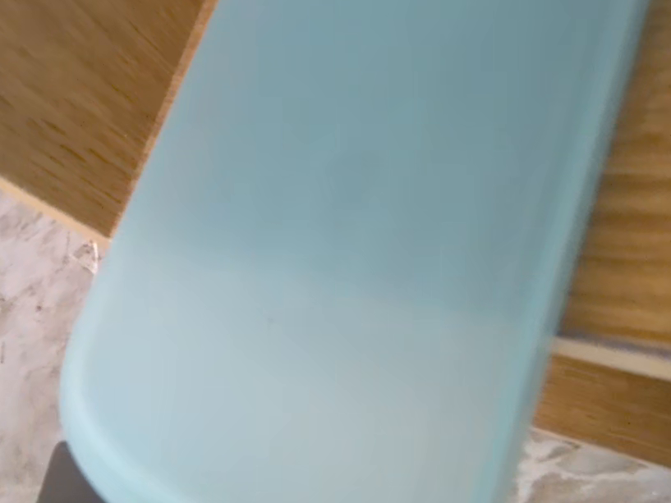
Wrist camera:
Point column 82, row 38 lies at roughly 11.4 cm from the camera.
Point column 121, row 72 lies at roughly 12.3 cm from the camera.
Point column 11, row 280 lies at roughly 42.5 cm from the camera.
